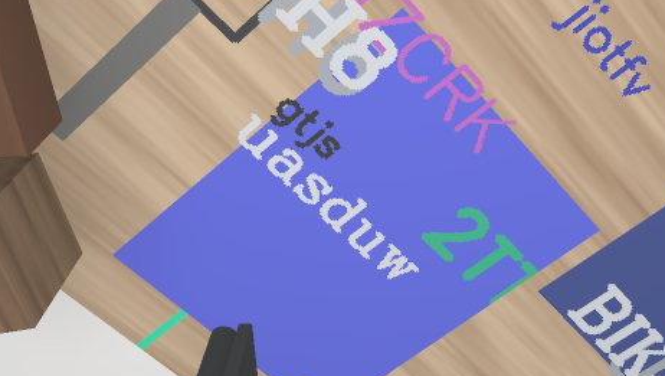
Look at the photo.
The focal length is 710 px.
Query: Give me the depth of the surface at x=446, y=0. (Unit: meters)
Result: 0.169
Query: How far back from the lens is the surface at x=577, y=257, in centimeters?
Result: 20.5
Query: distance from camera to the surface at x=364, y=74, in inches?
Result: 7.1
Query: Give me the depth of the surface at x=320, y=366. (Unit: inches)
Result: 9.1
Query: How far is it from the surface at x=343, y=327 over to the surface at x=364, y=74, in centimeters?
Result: 8.3
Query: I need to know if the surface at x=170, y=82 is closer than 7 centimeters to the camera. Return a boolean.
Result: false
